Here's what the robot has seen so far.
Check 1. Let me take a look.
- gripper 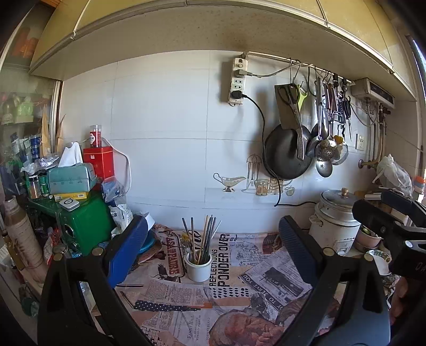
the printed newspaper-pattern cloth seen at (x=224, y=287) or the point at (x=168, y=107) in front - The printed newspaper-pattern cloth seen at (x=224, y=287).
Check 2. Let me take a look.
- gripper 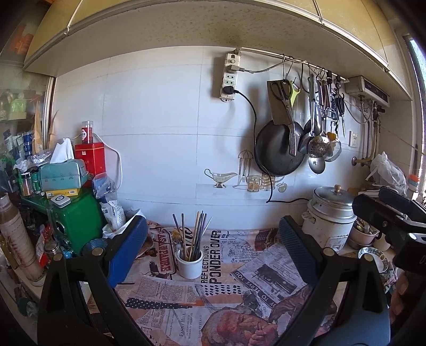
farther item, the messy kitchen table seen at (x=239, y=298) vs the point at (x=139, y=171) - The point at (x=139, y=171).
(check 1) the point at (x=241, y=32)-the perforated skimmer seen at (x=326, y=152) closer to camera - The point at (x=241, y=32).
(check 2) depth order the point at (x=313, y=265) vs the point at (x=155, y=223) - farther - The point at (x=155, y=223).
